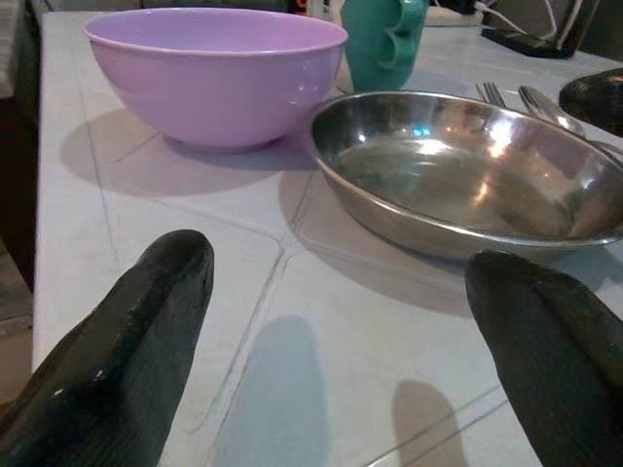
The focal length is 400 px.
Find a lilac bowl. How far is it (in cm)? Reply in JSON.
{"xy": [219, 78], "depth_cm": 17.4}
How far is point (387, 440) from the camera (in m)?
0.108
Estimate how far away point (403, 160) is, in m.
0.234
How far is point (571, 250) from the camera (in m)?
0.140
